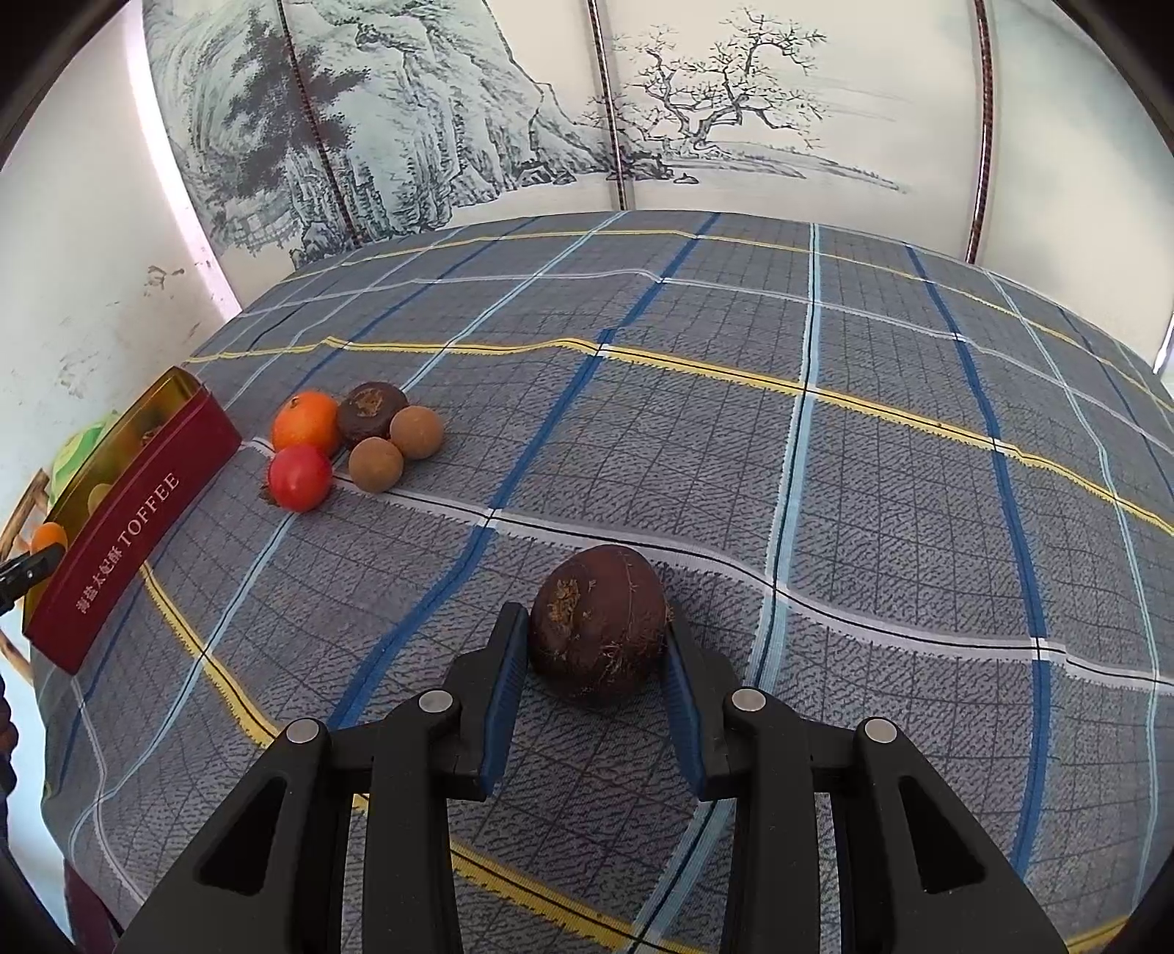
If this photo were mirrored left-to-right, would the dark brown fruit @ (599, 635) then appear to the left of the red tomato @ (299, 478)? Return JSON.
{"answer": "yes"}
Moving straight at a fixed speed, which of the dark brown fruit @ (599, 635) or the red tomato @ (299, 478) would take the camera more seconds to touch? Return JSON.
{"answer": "the red tomato"}
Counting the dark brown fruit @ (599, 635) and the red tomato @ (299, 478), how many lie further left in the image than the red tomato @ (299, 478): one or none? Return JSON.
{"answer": "none"}
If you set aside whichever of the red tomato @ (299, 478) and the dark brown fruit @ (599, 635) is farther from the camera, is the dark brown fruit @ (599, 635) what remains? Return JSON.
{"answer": "yes"}
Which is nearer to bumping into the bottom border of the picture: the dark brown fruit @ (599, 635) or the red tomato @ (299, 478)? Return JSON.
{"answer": "the dark brown fruit"}
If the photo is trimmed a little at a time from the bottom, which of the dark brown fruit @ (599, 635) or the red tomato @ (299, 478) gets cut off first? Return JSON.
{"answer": "the dark brown fruit"}
